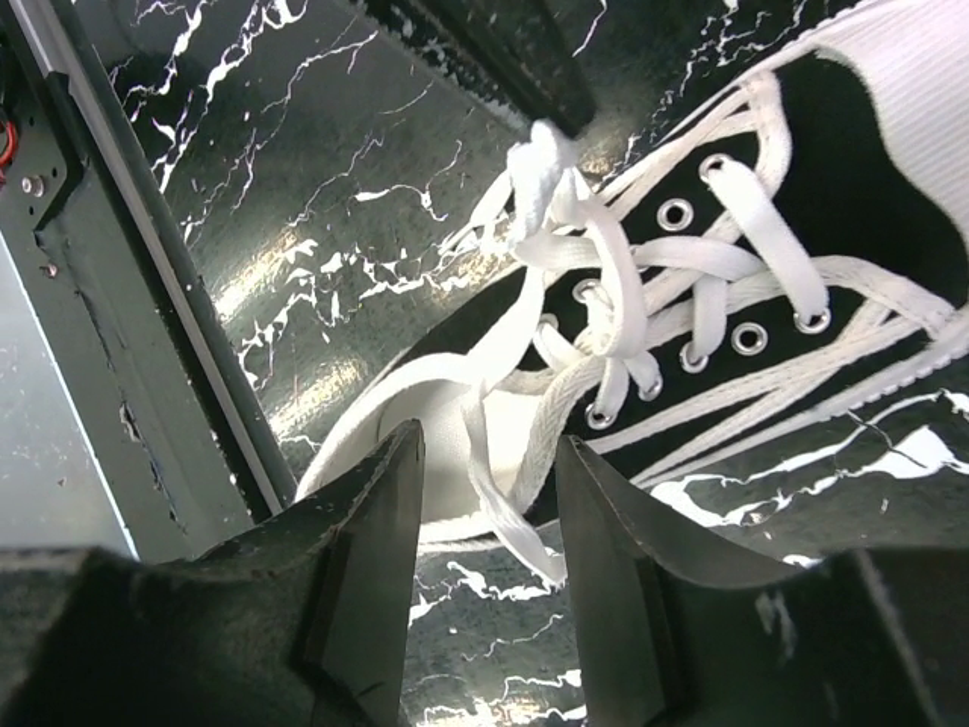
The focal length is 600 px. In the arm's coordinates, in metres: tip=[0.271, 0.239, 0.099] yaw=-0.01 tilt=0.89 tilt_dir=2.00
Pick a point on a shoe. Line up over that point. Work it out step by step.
Shoe: at (765, 279)
Where the gripper would land: (483, 447)
Error right in the image ≈ 0.062 m
Error up in the image ≈ 0.042 m
Image right, in the arm's axes = (cos(yaw), sin(yaw)) = (cos(-0.01), sin(-0.01)) = (1.000, -0.010)
Image up, in the arm's axes = (-sin(yaw), cos(yaw)) = (0.010, 1.000)
Move = error right × image right + error up × image up = 0.062 × (1.000, -0.010) + 0.042 × (0.010, 1.000) = (0.062, 0.041) m
Goal = tip + move = (0.271, 0.239) + (0.062, 0.041) = (0.333, 0.280) m
Distance to move = √(0.062² + 0.041²) = 0.074 m
Already lined up (within 0.02 m)? 0.074 ≥ 0.02, so no
